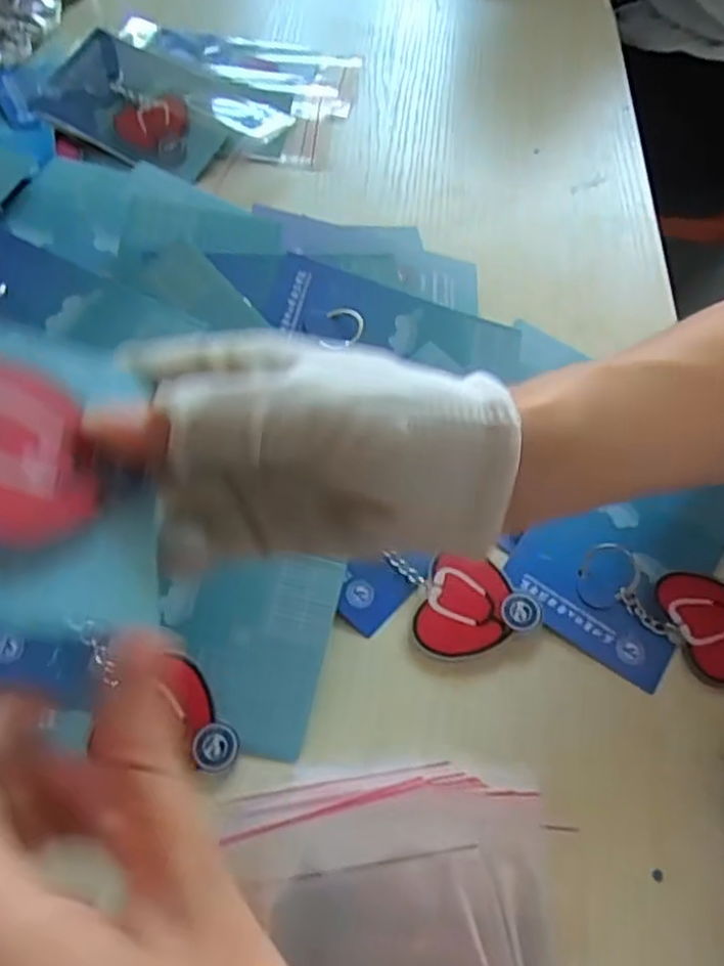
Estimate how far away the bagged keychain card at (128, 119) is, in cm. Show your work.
Endpoints: (57, 67), (224, 147)
Real span ≈ 12.9 cm
Span in pixels = √((224 − 57)² + (147 − 67)²) = 185 px
Focal length ≈ 730 px
Depth = focal length × real span ÷ span in pixels = 730 × 12.9 ÷ 185 = 50.9 cm
